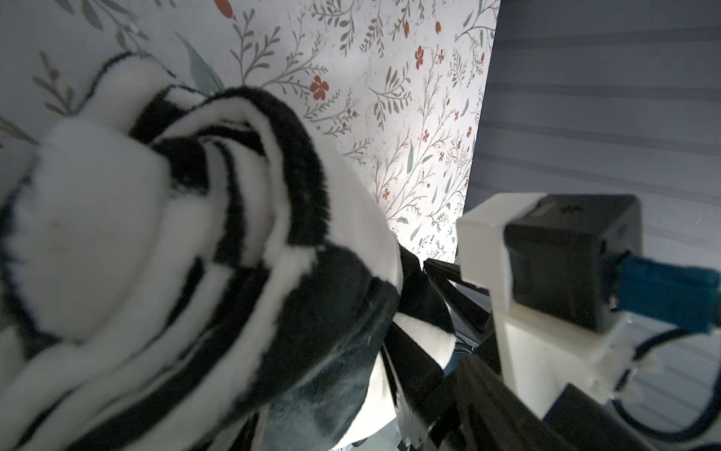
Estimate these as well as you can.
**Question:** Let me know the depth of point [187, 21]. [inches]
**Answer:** 4.2

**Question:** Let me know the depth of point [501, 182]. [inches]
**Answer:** 18.8

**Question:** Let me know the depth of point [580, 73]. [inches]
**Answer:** 13.8

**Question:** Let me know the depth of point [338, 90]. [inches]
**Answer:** 7.0

